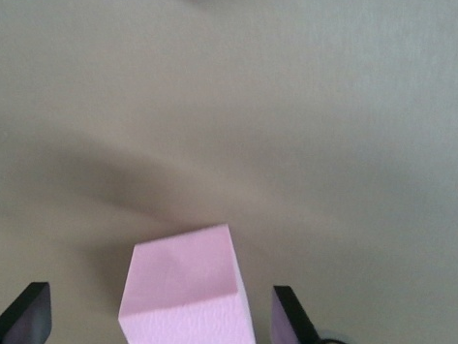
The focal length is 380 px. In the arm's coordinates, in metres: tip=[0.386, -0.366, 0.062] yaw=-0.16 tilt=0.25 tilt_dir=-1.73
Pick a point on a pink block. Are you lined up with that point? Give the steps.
Pink block: pixel (185, 317)
Where the gripper would land: (167, 226)
Error right in the picture ≈ 0.010 m
Error up in the picture ≈ -0.015 m
Picture right, in the arm's axes = (cos(yaw), sin(yaw)) = (cos(-0.16), sin(-0.16)) = (0.987, -0.159)
Picture up, in the arm's axes = (-sin(yaw), cos(yaw)) = (0.159, 0.987)
Move = error right × picture right + error up × picture up = 0.010 × (0.987, -0.159) + (-0.015) × (0.159, 0.987) = (0.007, -0.016) m
Goal = tip + move = (0.386, -0.366) + (0.007, -0.016) = (0.393, -0.382) m
Length of the move = √(0.007² + (-0.016)²) = 0.017 m
Lined up (within 0.02 m)? 0.017 < 0.02, so yes
